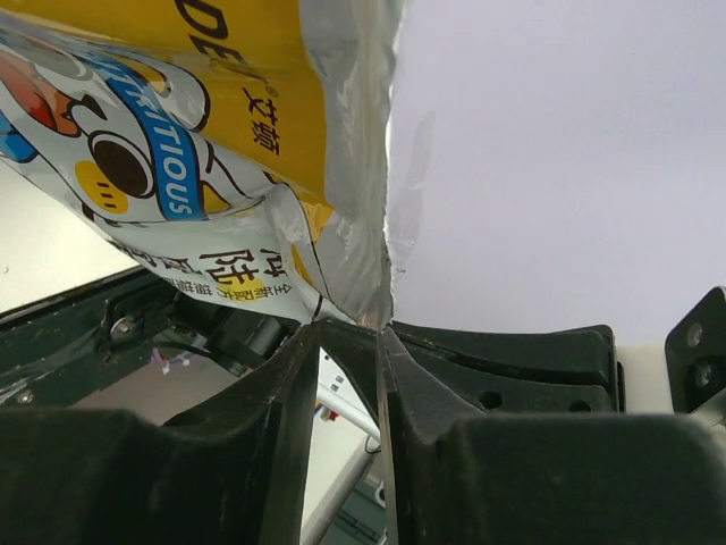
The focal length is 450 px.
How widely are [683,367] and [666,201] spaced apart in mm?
453

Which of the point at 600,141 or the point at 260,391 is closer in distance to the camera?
the point at 260,391

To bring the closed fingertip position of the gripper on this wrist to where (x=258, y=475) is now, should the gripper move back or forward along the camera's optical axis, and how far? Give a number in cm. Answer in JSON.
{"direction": "back", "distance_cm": 8.4}

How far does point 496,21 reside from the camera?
22.33 inches

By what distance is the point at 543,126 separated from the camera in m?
0.58

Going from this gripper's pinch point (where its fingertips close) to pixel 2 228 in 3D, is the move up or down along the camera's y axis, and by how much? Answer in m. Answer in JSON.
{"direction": "up", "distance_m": 0.053}

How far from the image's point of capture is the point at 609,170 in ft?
1.83

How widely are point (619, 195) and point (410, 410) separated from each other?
59.1cm

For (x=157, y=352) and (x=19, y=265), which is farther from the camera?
(x=157, y=352)

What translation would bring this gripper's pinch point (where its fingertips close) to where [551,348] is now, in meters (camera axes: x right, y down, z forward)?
(0.084, 0.011, 0.036)

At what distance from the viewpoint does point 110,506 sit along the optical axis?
0.04 meters

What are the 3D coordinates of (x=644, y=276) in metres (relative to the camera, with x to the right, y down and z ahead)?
(0.365, -0.002, 0.575)

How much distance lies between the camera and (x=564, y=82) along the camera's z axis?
0.56 m

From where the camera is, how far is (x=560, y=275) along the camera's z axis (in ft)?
2.04

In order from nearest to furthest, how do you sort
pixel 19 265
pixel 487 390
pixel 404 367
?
pixel 404 367, pixel 487 390, pixel 19 265

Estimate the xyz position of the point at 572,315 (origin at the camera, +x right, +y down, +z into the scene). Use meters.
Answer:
(0.296, 0.053, 0.633)

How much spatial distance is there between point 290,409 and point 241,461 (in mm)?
35

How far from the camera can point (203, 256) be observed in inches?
7.54

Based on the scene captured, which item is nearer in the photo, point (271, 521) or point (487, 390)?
point (271, 521)

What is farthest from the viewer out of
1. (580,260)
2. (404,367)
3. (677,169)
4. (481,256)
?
(481,256)

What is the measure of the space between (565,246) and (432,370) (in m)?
0.50

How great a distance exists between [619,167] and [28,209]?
617 mm

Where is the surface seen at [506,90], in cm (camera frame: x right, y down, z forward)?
(18.7, -25.0, 58.8)

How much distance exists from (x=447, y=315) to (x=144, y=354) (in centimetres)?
44.2

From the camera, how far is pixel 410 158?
672 millimetres

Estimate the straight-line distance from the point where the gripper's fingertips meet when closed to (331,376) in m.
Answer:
0.34

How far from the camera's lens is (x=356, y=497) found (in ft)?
7.76
